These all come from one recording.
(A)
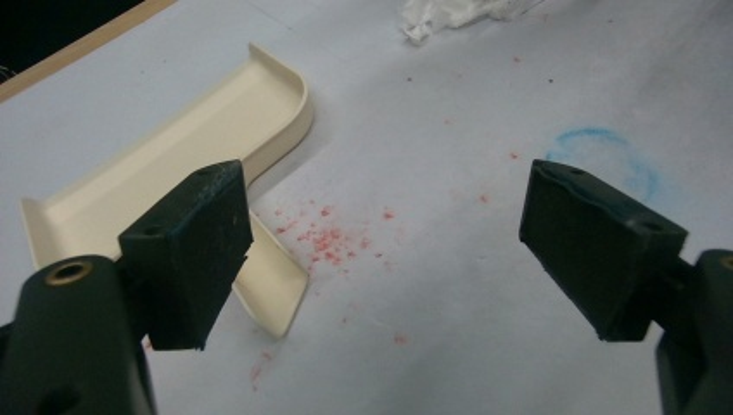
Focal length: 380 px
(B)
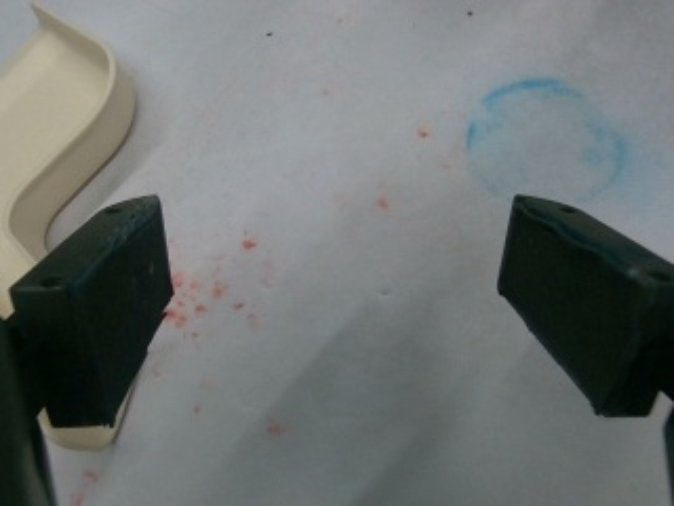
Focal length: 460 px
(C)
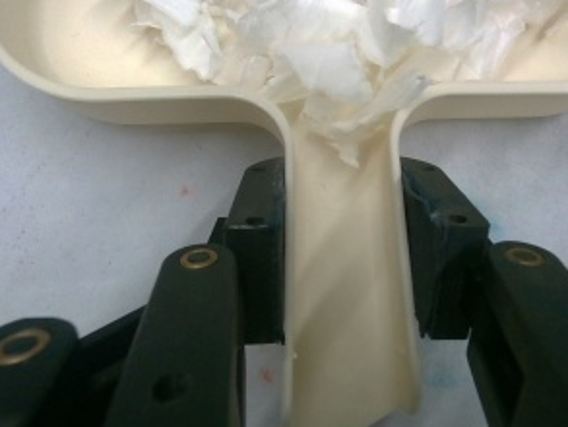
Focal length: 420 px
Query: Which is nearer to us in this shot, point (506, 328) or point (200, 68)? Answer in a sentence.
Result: Point (506, 328) is the nearer one.
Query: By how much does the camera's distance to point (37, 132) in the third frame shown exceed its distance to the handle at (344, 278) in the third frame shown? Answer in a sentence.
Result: My estimate is 29 millimetres.
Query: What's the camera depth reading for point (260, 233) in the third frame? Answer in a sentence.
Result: It's roughly 73 millimetres from the lens.
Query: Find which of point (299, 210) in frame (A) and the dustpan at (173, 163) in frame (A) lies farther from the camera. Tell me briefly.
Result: the dustpan at (173, 163) in frame (A)
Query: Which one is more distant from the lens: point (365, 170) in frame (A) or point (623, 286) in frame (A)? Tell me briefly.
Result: Probably point (365, 170) in frame (A).
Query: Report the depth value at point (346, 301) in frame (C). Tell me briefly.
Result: Maybe 96 millimetres.
